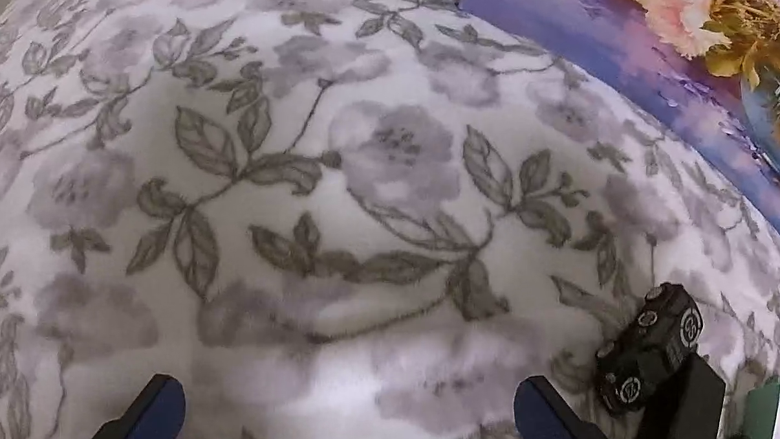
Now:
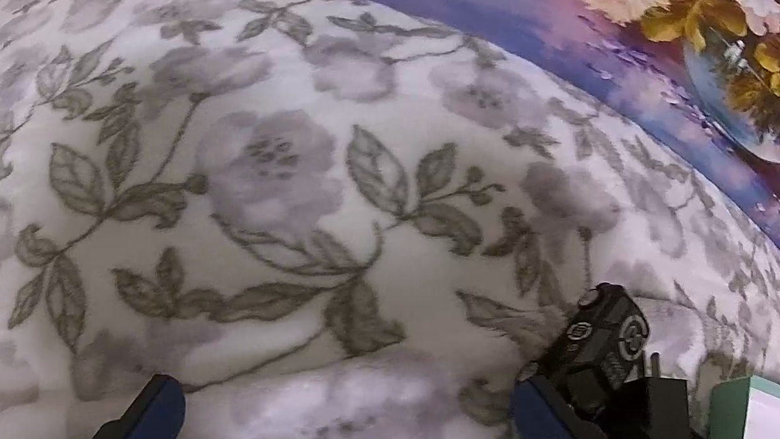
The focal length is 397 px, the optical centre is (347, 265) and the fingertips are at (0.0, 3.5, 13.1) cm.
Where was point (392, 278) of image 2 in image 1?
[501, 258]
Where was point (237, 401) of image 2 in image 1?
[365, 354]
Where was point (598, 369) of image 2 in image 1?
[663, 350]
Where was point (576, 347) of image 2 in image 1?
[644, 332]
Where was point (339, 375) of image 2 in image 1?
[456, 338]
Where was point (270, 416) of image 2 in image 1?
[395, 368]
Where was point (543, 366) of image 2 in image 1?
[618, 345]
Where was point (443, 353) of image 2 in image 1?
[542, 325]
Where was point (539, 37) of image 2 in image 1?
[617, 63]
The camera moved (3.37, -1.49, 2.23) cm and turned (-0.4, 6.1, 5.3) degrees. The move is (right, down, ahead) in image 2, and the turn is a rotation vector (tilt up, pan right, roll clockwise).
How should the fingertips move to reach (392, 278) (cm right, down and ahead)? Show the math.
Match in image 1: (501, 258)
Lens distortion: too large to triangulate
Depth by eye ≈ 15.9 cm
Right of the camera = (x - centre x) * depth / focal length = (392 - 347) * 15.9 / 397 = 1.8 cm
Down from the camera = (y - centre y) * depth / focal length = (278 - 265) * 15.9 / 397 = 0.5 cm
From the fingertips = (right, down, depth) - fingertips = (1.8, 0.5, 15.9) - (0.0, 3.5, 13.1) = (1.8, -3.0, 2.8) cm
Between the fingers? no
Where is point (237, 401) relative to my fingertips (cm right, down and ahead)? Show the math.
Match in image 1: (365, 354)
Lens distortion: too large to triangulate
Depth by eye ≈ 12.2 cm
Right of the camera ≈ -3.6 cm
Down from the camera ≈ 4.5 cm
From the fingertips = (right, down, depth) - fingertips = (-3.6, 4.5, 12.2) - (0.0, 3.5, 13.1) = (-3.6, 1.0, -0.9) cm
Between the fingers? maybe
